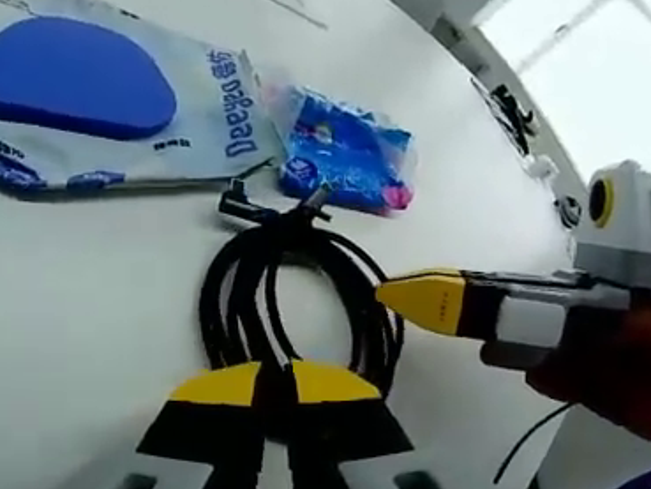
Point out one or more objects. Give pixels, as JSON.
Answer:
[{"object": "black cable coil", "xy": [295, 300]}]

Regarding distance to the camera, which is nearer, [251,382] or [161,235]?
[251,382]

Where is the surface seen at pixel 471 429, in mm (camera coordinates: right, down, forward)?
(114, 142, 244)

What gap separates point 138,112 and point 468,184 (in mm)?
444

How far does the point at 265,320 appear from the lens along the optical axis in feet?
0.545

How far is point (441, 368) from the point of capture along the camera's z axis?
0.820ft

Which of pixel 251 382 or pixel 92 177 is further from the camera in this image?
pixel 92 177

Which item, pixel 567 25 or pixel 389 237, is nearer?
pixel 389 237

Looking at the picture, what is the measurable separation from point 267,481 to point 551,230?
1.063 metres

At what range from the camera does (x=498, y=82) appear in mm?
2232

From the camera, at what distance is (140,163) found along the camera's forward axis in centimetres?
14.5

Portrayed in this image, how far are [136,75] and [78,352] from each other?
0.448 feet

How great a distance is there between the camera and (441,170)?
1.422 ft

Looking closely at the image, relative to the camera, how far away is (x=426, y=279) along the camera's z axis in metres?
0.176

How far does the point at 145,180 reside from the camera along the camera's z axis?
145 mm

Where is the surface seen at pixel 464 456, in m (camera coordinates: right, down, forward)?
(0.104, 0.154, 0.225)

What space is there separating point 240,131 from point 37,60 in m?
0.112

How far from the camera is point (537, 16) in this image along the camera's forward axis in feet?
6.590
